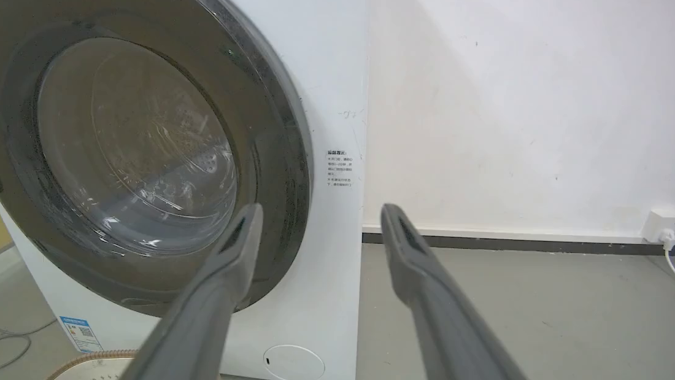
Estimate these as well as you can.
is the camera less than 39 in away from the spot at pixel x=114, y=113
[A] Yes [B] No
[A] Yes
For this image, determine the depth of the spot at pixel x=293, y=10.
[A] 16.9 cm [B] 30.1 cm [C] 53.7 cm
[B] 30.1 cm
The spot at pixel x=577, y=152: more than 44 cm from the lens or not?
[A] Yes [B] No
[A] Yes
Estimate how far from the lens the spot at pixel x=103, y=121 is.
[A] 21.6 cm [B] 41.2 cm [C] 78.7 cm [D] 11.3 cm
[B] 41.2 cm
